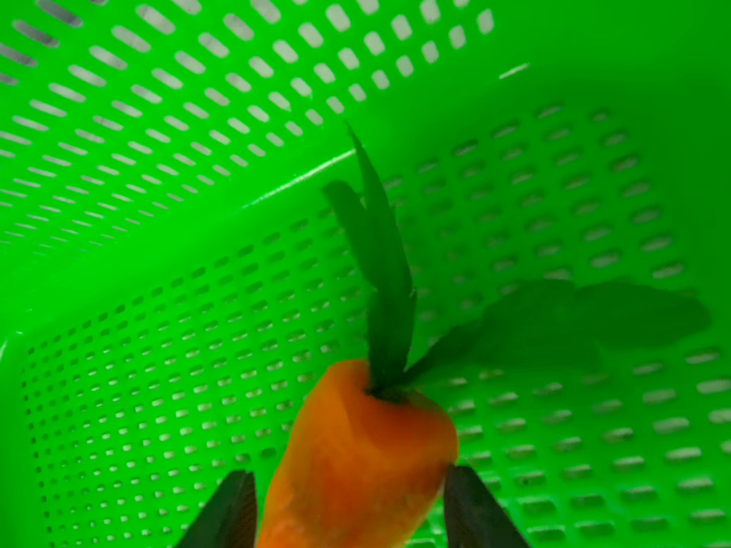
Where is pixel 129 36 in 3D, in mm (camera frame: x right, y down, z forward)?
(-58, -54, 96)

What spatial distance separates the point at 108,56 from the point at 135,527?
17.8 centimetres

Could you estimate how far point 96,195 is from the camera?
0.141 m

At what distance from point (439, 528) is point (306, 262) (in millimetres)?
89

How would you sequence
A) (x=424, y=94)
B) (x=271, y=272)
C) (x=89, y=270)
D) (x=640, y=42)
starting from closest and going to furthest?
(x=640, y=42) < (x=424, y=94) < (x=271, y=272) < (x=89, y=270)

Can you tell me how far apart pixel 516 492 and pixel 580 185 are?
0.082m

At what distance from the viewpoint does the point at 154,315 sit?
175 mm

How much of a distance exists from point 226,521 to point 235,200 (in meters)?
0.104

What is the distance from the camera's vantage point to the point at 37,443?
0.209 metres

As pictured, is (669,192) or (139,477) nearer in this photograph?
(669,192)

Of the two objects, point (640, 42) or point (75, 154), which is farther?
point (75, 154)

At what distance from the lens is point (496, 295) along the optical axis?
0.123 metres

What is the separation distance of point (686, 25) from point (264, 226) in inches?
4.99

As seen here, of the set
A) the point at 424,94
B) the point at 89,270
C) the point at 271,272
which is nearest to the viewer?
the point at 424,94

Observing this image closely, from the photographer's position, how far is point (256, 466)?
0.157 meters

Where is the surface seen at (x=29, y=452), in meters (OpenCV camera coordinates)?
(-0.172, 0.085, 0.211)

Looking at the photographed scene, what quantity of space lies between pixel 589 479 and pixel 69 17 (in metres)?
0.167

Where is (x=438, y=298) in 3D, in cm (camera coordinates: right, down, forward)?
(2.2, 0.6, 13.0)

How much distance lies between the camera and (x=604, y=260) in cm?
11.4

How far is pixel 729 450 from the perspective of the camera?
10.7 cm

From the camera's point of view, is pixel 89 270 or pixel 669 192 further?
pixel 89 270

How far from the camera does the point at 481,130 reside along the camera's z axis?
0.122 m

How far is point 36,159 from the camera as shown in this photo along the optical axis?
121 mm
